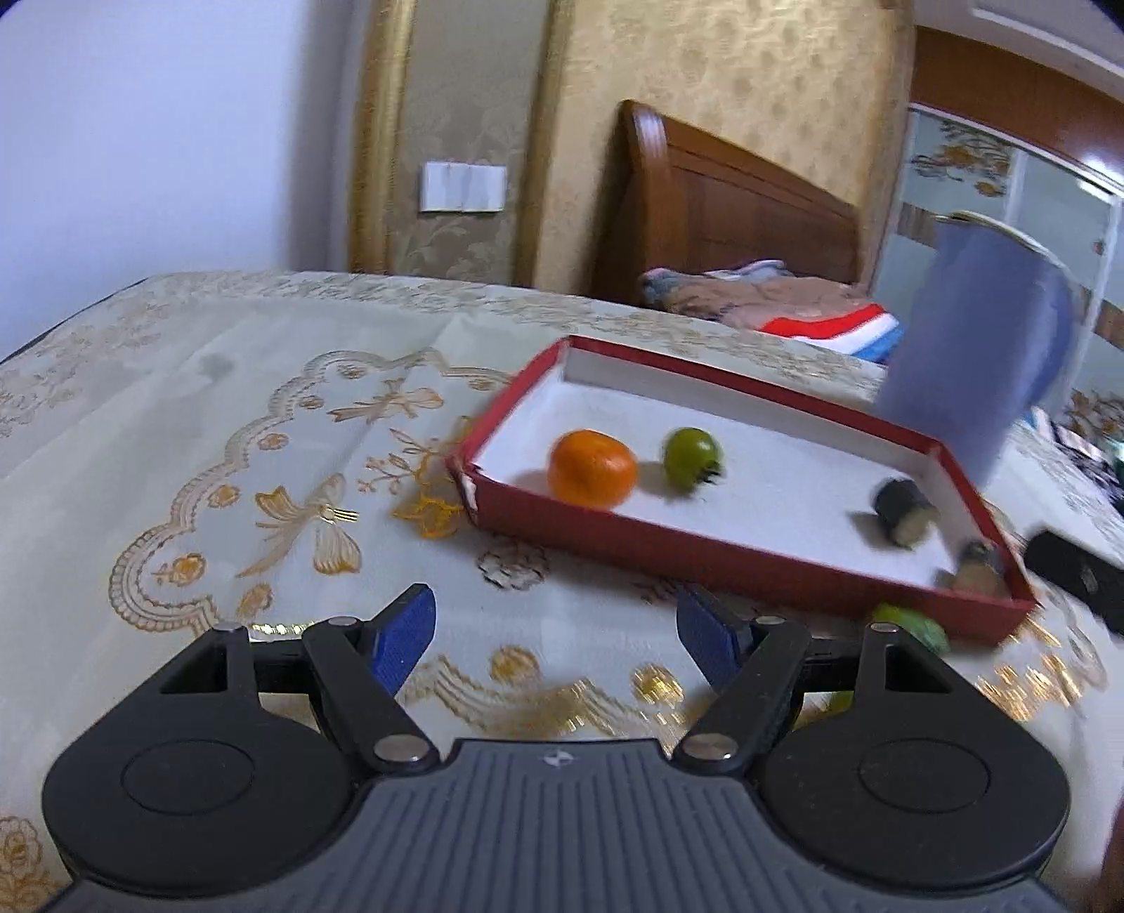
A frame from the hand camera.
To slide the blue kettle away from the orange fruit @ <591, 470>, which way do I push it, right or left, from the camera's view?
right

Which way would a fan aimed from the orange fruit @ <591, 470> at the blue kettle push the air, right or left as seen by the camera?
right

